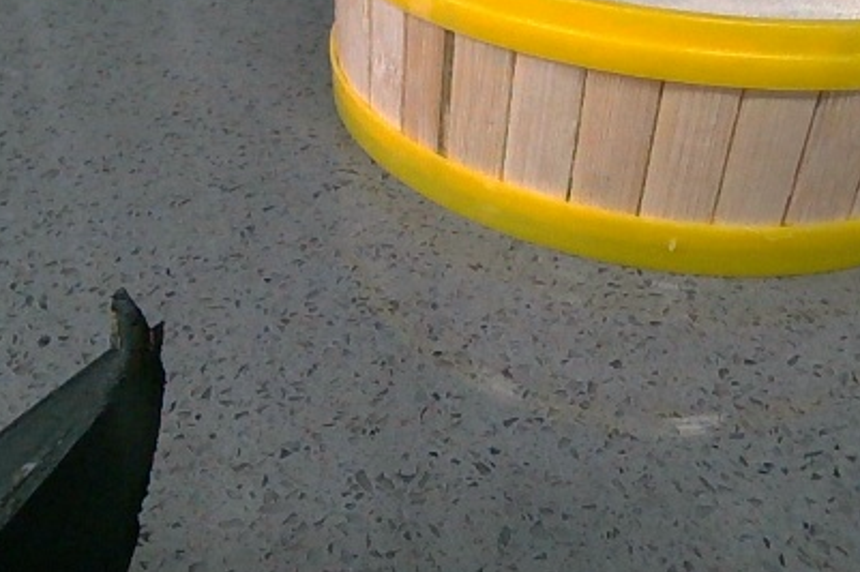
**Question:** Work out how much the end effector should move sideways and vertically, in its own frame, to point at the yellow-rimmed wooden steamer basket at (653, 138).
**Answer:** 4.2 cm right, 2.1 cm down

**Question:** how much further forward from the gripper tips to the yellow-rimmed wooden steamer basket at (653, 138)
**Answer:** 10.0 cm

